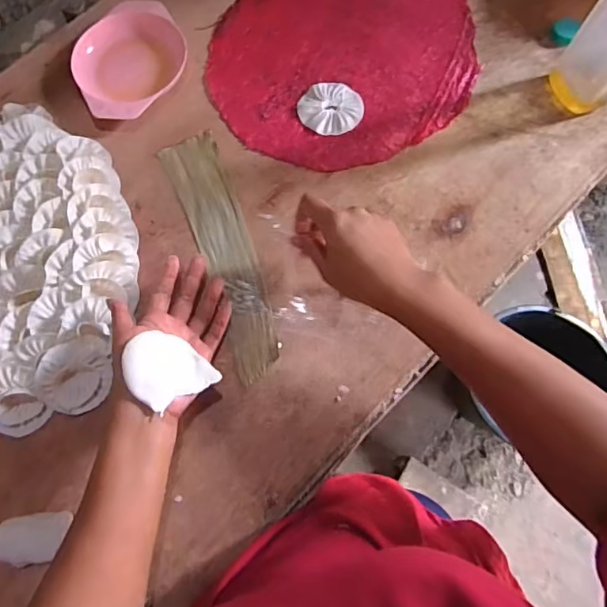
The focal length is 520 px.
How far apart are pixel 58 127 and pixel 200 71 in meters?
0.20

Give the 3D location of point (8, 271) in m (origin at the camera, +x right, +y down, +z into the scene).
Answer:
(-0.318, -0.036, 0.510)

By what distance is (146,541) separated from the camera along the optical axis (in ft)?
1.33

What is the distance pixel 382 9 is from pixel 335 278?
425 millimetres

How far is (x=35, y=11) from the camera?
0.76m

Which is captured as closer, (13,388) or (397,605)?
(397,605)

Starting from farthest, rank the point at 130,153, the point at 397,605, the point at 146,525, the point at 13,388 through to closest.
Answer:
the point at 130,153
the point at 13,388
the point at 146,525
the point at 397,605

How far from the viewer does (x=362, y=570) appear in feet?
1.05

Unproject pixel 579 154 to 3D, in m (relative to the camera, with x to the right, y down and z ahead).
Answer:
(0.297, -0.171, 0.616)

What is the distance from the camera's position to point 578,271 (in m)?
1.60

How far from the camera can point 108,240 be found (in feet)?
1.77

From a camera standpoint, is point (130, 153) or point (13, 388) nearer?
point (13, 388)

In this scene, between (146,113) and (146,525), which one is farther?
(146,113)

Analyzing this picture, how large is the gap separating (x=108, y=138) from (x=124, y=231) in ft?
0.47

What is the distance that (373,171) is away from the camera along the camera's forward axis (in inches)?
23.84

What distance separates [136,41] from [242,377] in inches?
18.43

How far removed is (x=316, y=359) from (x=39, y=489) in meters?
0.30

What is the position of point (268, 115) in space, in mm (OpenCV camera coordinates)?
(-48, -237, 625)

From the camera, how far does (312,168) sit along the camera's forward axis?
1.974 feet

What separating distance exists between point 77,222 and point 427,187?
394 millimetres

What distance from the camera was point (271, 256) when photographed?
0.57 m

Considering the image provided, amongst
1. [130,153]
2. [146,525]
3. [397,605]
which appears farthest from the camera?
[130,153]

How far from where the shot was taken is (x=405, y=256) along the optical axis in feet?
1.49
